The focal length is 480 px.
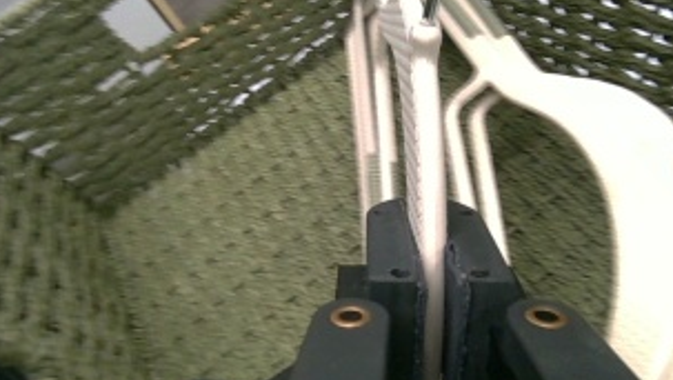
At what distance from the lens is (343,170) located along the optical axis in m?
0.268

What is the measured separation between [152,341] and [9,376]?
90mm

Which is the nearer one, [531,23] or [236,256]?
[531,23]

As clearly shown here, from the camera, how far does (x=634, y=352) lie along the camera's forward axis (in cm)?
8.5

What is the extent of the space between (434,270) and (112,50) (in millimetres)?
237

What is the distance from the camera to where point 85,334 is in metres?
0.209

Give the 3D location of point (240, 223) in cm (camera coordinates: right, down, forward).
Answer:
(-5.3, 1.9, 27.4)

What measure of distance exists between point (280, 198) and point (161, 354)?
0.101 metres

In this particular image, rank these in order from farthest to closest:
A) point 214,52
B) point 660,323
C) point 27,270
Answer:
point 214,52 → point 27,270 → point 660,323

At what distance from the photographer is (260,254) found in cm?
25.8

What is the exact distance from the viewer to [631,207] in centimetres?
10.1

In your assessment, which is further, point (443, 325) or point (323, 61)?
point (323, 61)

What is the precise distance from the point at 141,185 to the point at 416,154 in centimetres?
26.3

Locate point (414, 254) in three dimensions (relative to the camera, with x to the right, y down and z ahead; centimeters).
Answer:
(1.4, 1.2, 8.7)

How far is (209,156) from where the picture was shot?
0.310 m

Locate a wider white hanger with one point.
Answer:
(618, 147)

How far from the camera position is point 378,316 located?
7.1cm

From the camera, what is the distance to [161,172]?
31.7 cm
